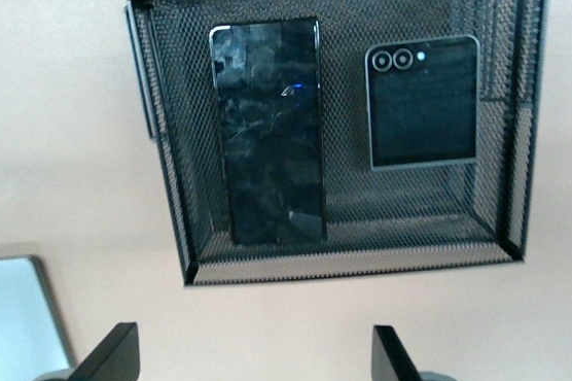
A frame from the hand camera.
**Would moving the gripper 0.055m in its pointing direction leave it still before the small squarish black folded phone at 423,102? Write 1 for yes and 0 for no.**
1

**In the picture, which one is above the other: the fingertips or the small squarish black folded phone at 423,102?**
The small squarish black folded phone at 423,102 appears above the fingertips in the picture.

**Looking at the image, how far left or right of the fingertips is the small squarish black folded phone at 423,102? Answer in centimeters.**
About 10.2cm right, I think.

